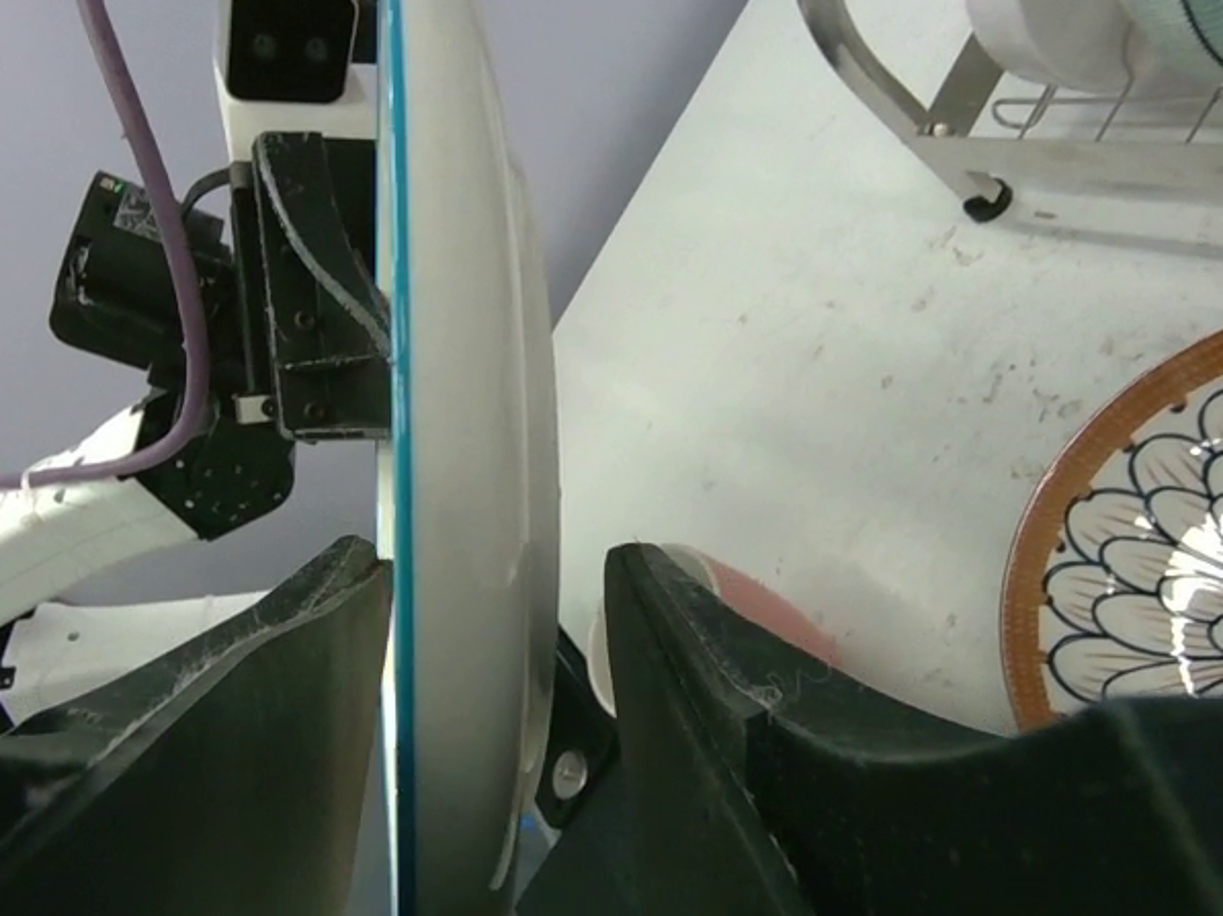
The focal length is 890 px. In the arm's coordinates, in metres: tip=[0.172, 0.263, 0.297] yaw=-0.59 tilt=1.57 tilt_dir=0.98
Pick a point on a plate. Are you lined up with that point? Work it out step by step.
Plate: at (1197, 572)
Spot straight below the gripper: (1211, 858)
Gap right in the picture ≈ 0.043 m
Gap up in the picture ≈ 0.076 m
Picture right, in the arm's axes = (cos(yaw), sin(yaw)) = (cos(-0.59), sin(-0.59)) = (0.831, -0.556)
Picture up, in the arm's axes = (-sin(yaw), cos(yaw)) = (0.556, 0.831)
Move = gap right × picture right + gap up × picture up = 0.043 × (0.831, -0.556) + 0.076 × (0.556, 0.831) = (0.078, 0.039) m
Goal = tip + move = (0.172, 0.263) + (0.078, 0.039) = (0.250, 0.302) m
Distance to move = √(0.078² + 0.039²) = 0.087 m
Lined up (within 0.02 m)? 0.087 ≥ 0.02, so no
